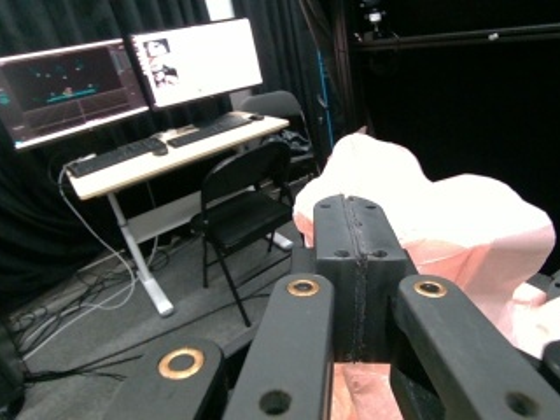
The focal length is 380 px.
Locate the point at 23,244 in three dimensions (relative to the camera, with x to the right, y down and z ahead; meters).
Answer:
(-1.295, 0.174, 2.037)

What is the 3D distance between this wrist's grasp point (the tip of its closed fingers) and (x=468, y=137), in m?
1.51

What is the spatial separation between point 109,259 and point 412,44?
2026 millimetres

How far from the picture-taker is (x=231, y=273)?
7.003 ft

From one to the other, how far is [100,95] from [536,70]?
185.0 centimetres

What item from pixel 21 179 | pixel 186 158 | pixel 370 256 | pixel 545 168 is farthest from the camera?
pixel 21 179

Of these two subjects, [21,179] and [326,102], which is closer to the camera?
[21,179]

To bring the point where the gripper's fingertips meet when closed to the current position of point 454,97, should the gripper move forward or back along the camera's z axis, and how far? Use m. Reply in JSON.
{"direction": "forward", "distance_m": 1.270}

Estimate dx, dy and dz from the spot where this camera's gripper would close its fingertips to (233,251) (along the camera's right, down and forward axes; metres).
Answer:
(-0.211, 0.167, 1.518)

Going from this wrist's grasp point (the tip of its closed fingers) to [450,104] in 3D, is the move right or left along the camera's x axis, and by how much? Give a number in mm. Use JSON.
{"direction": "right", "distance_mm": 641}

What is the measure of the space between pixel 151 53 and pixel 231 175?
0.86 meters

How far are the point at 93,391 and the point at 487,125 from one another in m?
1.86

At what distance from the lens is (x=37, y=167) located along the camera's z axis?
6.524 feet

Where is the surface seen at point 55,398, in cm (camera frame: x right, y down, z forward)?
(-91.1, 76.8, 162.2)

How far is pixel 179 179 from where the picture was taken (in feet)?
7.25

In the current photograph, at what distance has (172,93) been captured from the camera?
2.03 meters

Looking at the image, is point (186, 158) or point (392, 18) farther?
point (186, 158)

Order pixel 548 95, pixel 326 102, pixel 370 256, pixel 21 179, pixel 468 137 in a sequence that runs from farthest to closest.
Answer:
pixel 326 102, pixel 21 179, pixel 468 137, pixel 548 95, pixel 370 256

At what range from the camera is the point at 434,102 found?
147.0 centimetres

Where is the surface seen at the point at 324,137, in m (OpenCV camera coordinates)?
(0.324, -0.519, 2.706)

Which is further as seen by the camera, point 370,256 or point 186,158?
point 186,158

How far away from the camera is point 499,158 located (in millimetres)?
1337

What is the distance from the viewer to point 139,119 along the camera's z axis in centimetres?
218.3

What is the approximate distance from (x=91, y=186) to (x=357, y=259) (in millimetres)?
1710

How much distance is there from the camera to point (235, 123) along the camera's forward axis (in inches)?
83.40

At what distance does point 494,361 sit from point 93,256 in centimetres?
252.2

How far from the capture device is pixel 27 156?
1.96m
